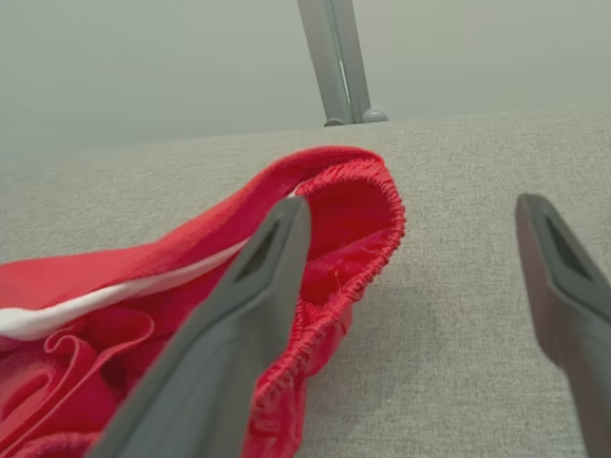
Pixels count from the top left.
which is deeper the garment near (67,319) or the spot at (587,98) the spot at (587,98)
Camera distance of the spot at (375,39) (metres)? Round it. ~0.71 metres
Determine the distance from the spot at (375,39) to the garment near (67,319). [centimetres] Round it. ~61 centimetres
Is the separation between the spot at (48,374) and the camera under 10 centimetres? no
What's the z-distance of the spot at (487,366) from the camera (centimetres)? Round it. ~22 centimetres
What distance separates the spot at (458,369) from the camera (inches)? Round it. ~9 inches
